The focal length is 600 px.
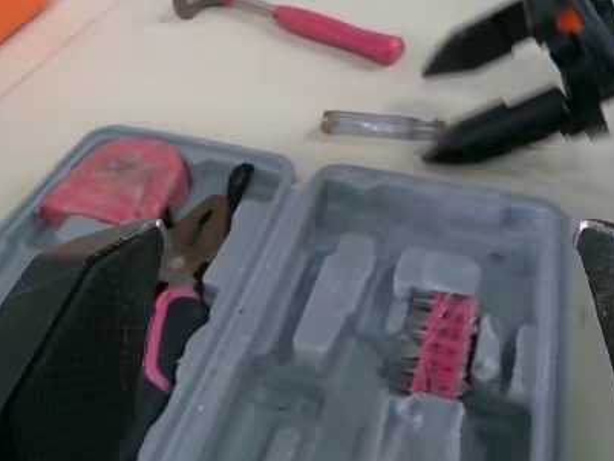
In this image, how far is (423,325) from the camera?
0.24 meters

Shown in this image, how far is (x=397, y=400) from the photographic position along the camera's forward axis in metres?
0.22

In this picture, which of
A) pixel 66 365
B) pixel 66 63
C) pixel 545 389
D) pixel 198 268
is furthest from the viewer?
pixel 66 63

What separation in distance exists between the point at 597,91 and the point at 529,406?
14.3 cm

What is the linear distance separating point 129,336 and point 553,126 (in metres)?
0.26

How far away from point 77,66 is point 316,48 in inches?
6.60

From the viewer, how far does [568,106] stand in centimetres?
27.6

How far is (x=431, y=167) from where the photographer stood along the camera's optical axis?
0.32 m

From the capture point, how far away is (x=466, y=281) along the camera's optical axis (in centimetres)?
24.6

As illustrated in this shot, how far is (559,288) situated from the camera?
24.6 centimetres

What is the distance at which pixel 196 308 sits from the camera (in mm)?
247

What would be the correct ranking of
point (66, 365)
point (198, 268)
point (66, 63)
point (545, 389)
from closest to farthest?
point (66, 365) → point (545, 389) → point (198, 268) → point (66, 63)

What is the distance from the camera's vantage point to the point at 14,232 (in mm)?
281

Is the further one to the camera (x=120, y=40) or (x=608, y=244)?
(x=120, y=40)

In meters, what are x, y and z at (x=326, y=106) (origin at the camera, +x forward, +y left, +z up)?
(0.367, -0.011, 0.076)

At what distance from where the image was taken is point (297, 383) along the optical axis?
22.8 cm

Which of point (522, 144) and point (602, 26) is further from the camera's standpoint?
point (522, 144)

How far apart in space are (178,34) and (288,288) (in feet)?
0.88

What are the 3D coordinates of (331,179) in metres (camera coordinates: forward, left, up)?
(0.290, -0.011, 0.024)

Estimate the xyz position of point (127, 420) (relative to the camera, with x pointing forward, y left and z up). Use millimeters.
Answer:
(83, 24, -25)

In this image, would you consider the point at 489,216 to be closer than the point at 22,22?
Yes
